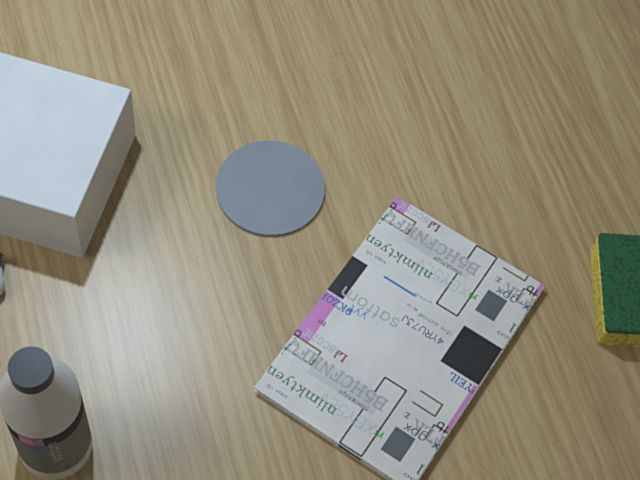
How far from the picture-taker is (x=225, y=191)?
1.125 metres

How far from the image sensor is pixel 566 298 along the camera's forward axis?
3.623 feet

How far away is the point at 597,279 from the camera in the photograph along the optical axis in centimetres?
109.6

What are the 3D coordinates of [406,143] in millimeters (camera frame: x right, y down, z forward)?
(78, -87, 1166)

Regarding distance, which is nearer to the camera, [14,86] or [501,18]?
[14,86]

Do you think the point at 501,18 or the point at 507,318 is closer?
the point at 507,318

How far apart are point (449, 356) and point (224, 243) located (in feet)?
0.706

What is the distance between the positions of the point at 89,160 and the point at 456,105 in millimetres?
349

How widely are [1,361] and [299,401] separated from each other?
0.798ft

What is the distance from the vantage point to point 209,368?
3.446ft

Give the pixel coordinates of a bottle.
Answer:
(45,414)

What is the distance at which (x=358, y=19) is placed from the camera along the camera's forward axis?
1228mm

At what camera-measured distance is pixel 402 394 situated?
1.042 metres

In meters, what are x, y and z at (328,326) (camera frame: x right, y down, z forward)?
(0.007, 0.072, 1.066)

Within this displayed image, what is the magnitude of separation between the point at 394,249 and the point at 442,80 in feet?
0.630

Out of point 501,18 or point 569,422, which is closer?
point 569,422

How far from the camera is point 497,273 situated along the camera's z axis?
1100mm

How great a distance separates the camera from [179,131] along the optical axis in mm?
1155
